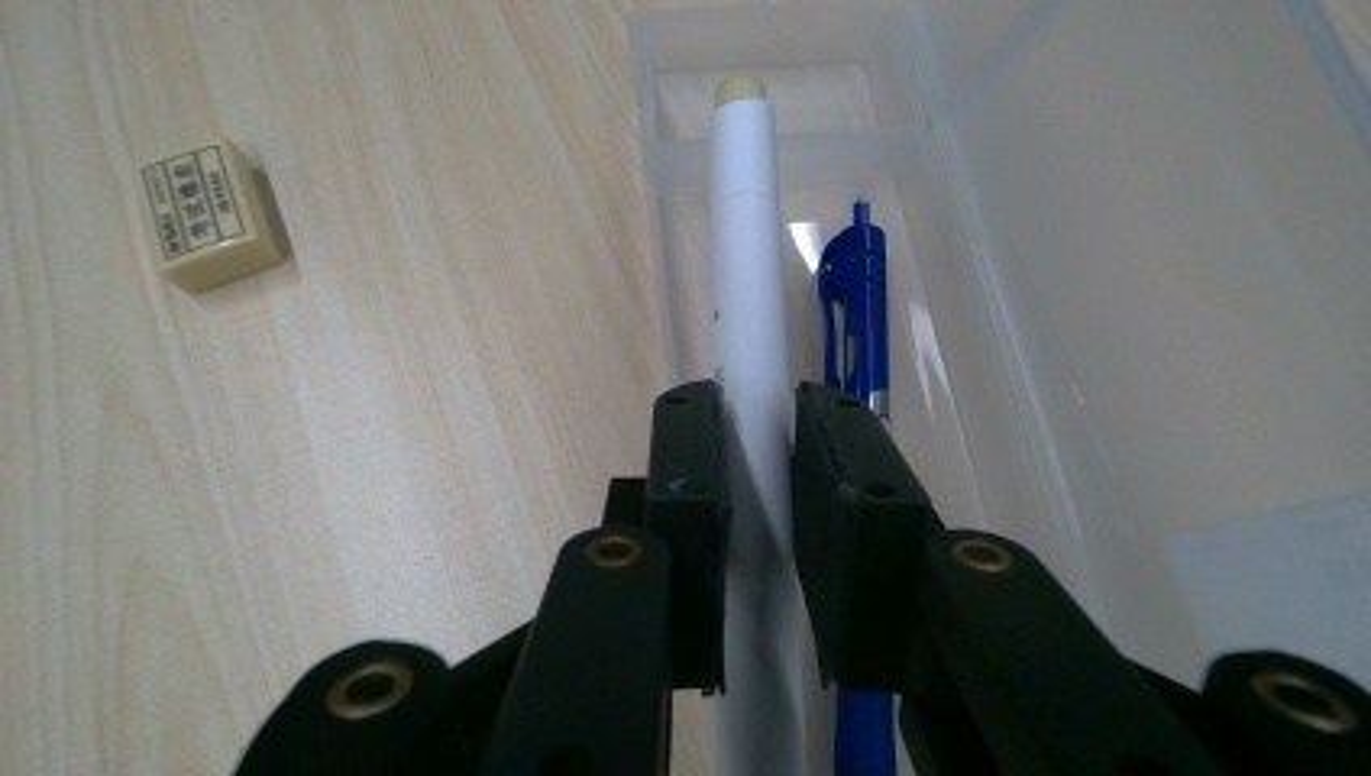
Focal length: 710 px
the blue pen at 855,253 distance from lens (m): 0.17
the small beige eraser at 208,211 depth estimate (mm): 162
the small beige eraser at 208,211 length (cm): 3
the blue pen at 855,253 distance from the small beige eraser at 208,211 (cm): 15
